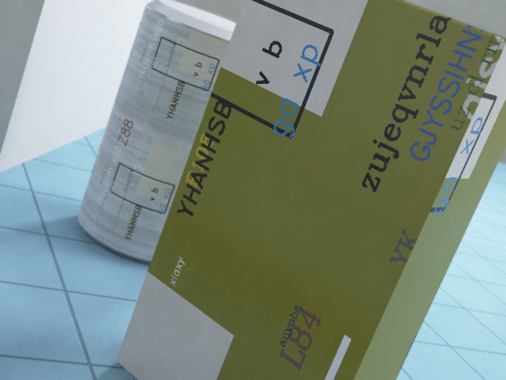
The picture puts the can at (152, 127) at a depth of 0.368 m.
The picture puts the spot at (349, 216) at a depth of 0.238 m.
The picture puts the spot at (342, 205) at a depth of 0.239 m.
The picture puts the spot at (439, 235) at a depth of 0.238 m.
